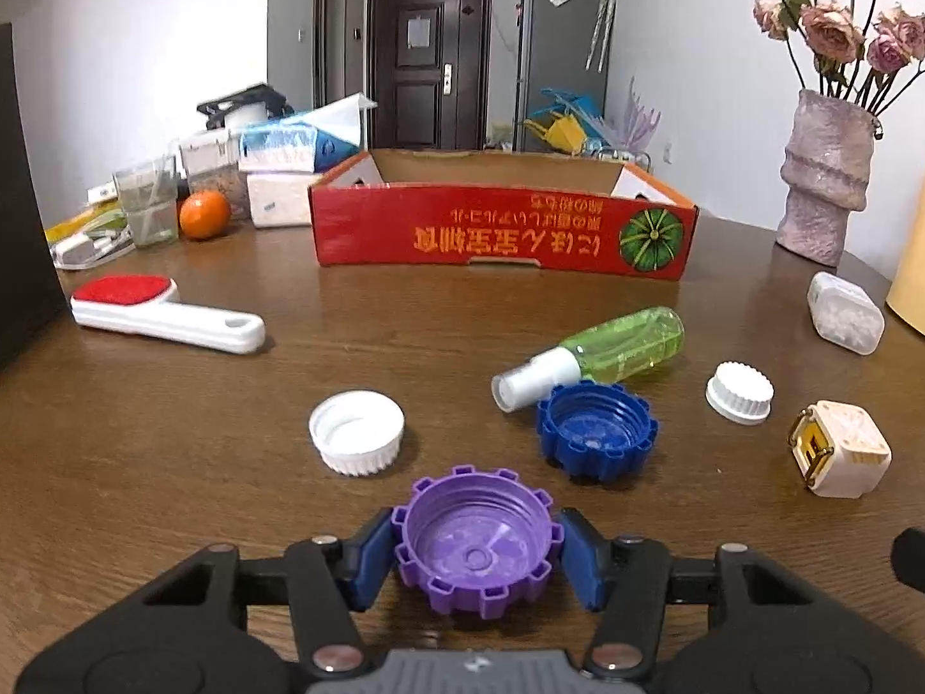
<question>In the wrist camera image, does the cardboard box seen at (387, 205) need to be moved right or left to be at the blue cap seen at (597, 429)?</question>
<answer>right</answer>
<question>Does the ridged purple plastic cap seen at (480, 536) stay within the width that fits between gripper fingers opened to 1 in? Reply YES or NO.</question>
<answer>NO</answer>
<question>The green bottle is fixed in place; which horizontal direction should the cardboard box seen at (387, 205) be shifted to reach it?</question>
<answer>right</answer>
<question>relative to the camera, is the ridged purple plastic cap seen at (480, 536) farther or closer than the cardboard box seen at (387, 205)?</question>
<answer>closer</answer>
<question>What displacement of the ridged purple plastic cap seen at (480, 536), in camera-frame left/right, up/down and forward/back, would make it coincide with the green bottle seen at (615, 349)? No need to be exact.</question>
<answer>right by 3 in, then up by 3 in, then forward by 4 in</answer>
<question>Given the blue cap seen at (597, 429), is the cardboard box seen at (387, 205) down or up from it in the picture?</question>
<answer>up</answer>
